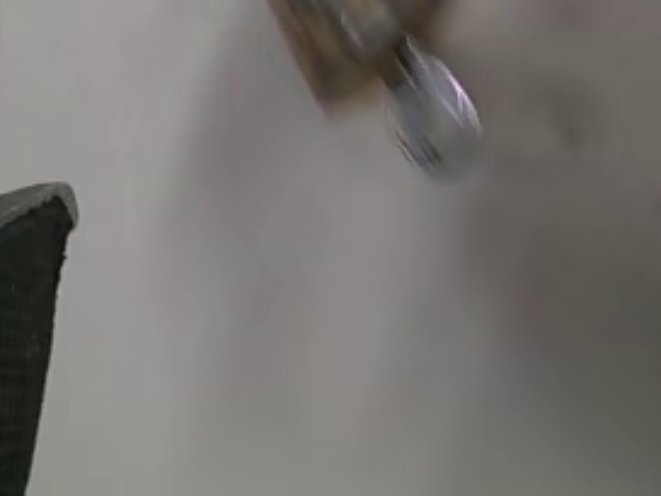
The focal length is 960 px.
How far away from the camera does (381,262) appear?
0.118m

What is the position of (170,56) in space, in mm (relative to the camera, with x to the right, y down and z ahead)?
(-23, -28, 135)

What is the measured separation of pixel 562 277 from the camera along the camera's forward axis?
10.7cm

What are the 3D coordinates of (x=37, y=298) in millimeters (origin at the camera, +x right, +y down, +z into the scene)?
(-28, 5, 91)

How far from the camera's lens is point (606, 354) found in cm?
10.4

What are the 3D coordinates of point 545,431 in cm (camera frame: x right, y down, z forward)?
(2.4, 2.0, 10.6)

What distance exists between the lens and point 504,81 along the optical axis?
4.33 inches

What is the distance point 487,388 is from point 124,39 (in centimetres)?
7.4

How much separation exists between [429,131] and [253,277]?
31 millimetres

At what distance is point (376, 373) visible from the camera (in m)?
0.118

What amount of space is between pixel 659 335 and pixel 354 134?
4.3 cm

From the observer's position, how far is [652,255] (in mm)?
102

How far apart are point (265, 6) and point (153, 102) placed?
23mm

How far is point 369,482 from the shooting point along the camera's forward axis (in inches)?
4.60

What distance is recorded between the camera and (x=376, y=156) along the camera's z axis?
11.8cm

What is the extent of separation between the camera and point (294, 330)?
4.85 inches

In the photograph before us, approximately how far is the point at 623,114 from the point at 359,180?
0.109ft
